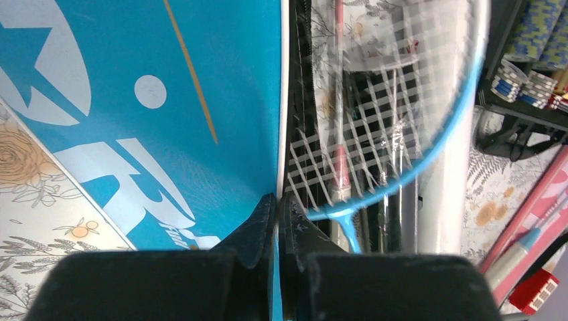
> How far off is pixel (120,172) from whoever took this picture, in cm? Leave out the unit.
23.3
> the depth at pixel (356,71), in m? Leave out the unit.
0.281
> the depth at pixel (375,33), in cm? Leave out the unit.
28.6
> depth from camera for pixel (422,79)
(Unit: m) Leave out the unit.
0.257
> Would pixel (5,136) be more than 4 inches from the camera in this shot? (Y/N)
Y
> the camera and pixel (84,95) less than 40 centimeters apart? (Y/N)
Y
